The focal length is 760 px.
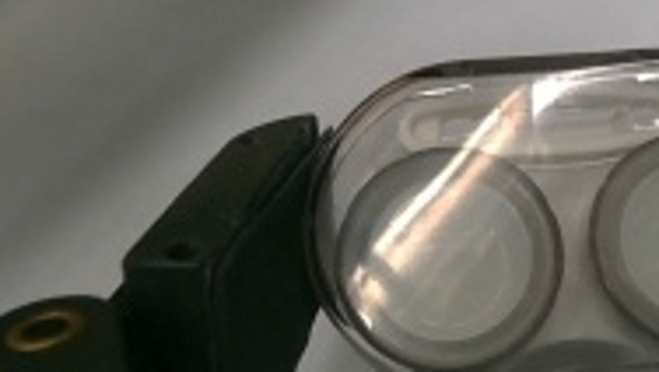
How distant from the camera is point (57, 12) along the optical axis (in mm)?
160

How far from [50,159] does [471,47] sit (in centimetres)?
7.9

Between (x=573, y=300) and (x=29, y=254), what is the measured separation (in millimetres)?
102

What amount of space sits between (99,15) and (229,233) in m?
0.10

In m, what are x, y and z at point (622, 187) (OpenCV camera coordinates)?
(0.029, 0.000, 0.072)

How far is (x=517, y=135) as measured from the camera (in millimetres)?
75

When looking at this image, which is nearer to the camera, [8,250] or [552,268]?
[552,268]

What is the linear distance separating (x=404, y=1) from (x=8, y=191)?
0.08 meters

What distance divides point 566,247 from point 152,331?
3.8 cm

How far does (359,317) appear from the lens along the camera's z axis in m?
0.08

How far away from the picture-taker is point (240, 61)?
14.8 centimetres

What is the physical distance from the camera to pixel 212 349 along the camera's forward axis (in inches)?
2.76

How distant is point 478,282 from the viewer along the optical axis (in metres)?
0.07

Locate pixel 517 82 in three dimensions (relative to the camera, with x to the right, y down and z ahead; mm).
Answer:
(19, -11, 75)

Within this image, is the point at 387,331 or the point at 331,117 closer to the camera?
the point at 387,331

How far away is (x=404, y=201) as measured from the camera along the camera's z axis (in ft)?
0.25

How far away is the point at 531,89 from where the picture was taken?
75mm

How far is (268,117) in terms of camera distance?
0.14 m

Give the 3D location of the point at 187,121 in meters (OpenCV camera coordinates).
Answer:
(-0.025, -0.012, 0.145)

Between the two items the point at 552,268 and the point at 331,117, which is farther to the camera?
the point at 331,117

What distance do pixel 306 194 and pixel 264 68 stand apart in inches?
2.61
